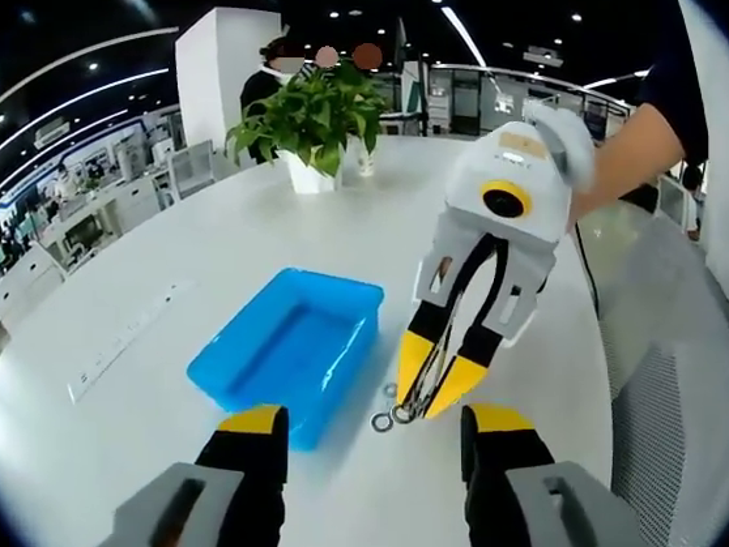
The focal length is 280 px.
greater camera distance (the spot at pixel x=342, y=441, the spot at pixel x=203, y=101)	spot at pixel x=203, y=101
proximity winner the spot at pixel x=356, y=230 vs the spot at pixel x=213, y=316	spot at pixel x=213, y=316
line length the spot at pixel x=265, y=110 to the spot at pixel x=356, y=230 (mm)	410
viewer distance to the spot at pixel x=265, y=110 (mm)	567
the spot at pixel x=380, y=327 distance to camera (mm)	294
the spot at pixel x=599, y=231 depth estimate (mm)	2209
